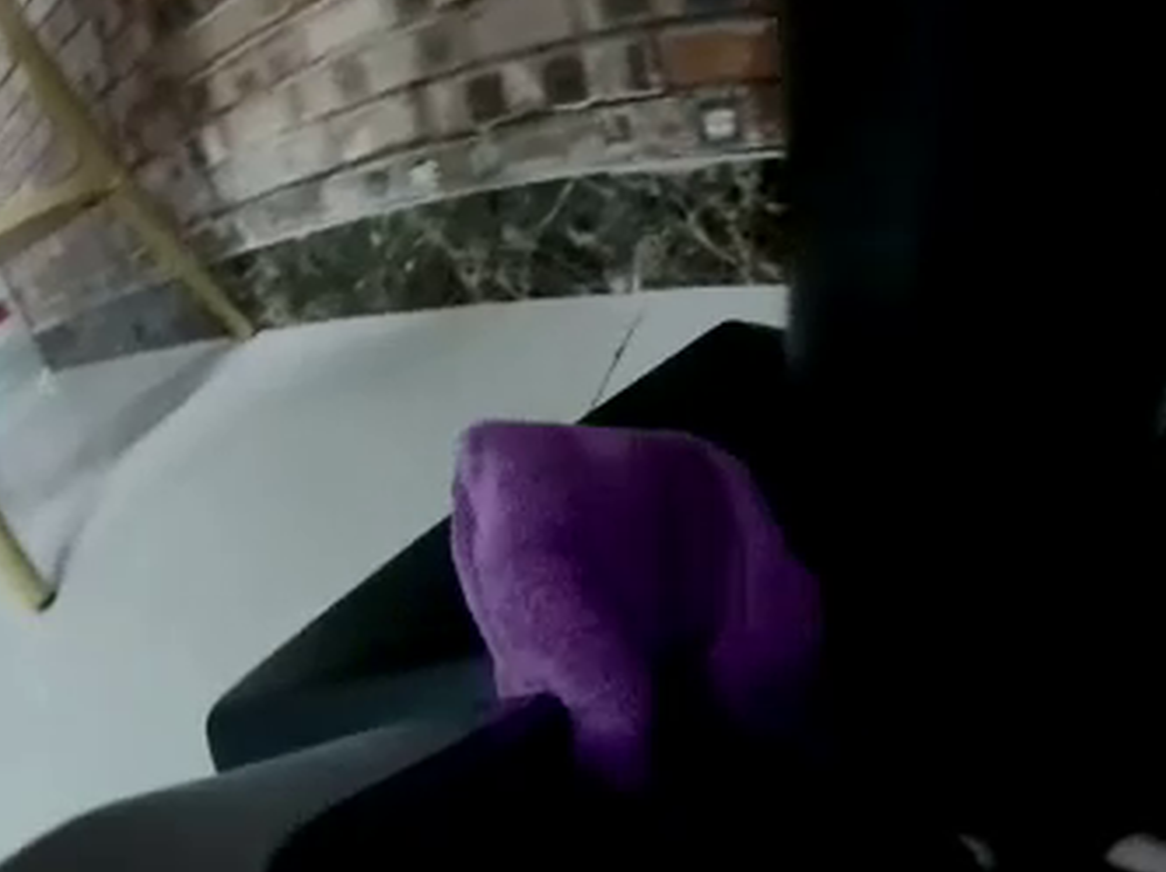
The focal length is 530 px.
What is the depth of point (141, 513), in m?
0.364
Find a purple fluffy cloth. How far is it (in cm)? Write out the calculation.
Position in the image: (618, 558)
Endpoints: (480, 630), (777, 536)
Apparent size = √((777 - 480)² + (630 - 536)²) = 312 px
Actual size ≈ 6.5 cm
Depth = focal length × actual size / apparent size = 530 × 6.5 / 312 = 11.0 cm
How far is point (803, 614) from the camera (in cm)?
11.1
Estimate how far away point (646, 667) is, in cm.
9.7
